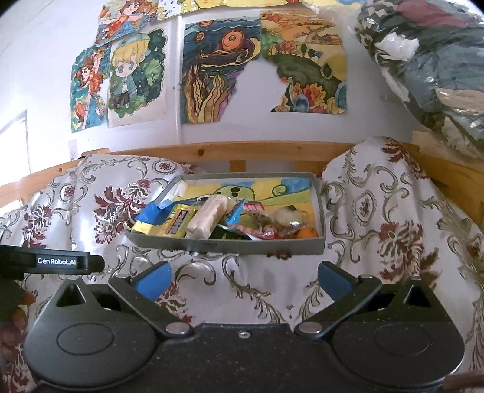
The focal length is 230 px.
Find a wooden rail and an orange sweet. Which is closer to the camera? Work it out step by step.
Wooden rail: at (242, 150), depth: about 62.7 cm
Orange sweet: at (307, 233), depth: about 34.4 cm
Compare the depths: 34.4 < 62.7
Answer: orange sweet
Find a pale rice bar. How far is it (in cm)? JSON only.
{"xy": [209, 219], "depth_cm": 38.5}
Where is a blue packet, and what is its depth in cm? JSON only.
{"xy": [236, 213], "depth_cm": 38.7}
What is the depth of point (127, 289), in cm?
7.4
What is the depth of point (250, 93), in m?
0.629
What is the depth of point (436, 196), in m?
0.305
